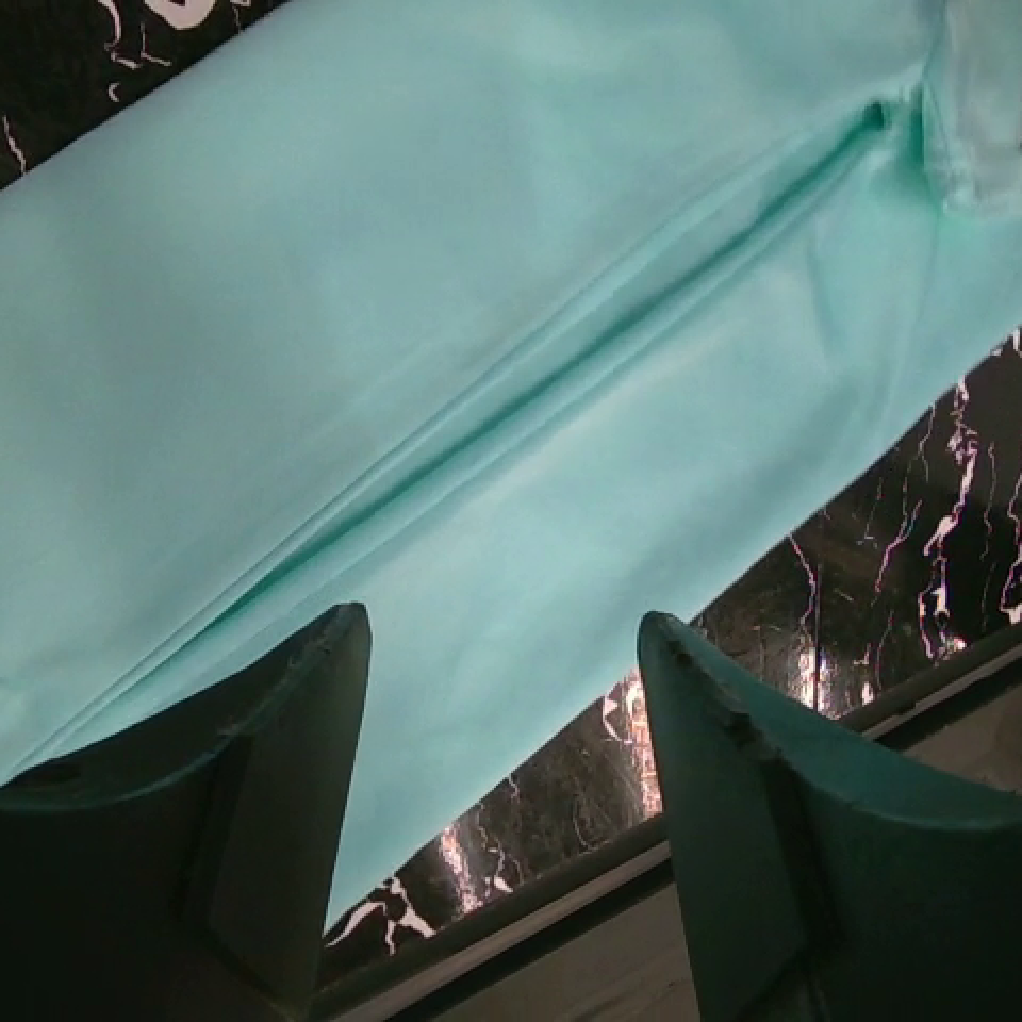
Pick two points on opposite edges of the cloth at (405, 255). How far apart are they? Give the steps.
Physical size ≈ 23.1 cm
Opposite edges: (228, 42), (699, 608)
Apparent size = √((699 - 228)² + (608 - 42)²) = 736 px
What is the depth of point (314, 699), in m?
0.11
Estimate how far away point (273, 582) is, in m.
0.24
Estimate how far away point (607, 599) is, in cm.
29.1
